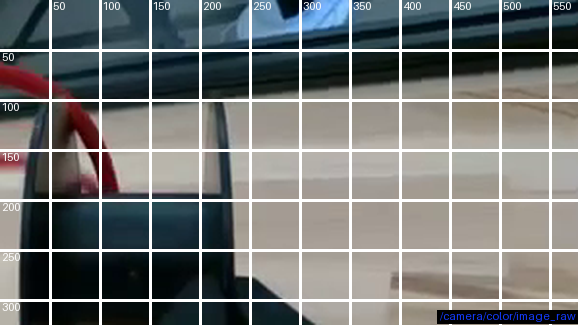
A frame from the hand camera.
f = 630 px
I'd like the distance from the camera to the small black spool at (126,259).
10.8 centimetres.
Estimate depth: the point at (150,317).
11.2 centimetres.
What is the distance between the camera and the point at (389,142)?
27.7 centimetres.
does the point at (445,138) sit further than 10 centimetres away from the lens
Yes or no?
Yes.
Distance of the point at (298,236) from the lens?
25.9 centimetres.
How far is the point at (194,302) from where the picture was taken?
8.8 centimetres.
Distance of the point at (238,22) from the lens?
165.6 centimetres.
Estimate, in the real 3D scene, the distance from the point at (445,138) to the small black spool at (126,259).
18.7 centimetres.
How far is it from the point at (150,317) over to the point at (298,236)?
15.0 centimetres.
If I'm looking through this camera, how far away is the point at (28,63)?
191.5 centimetres.
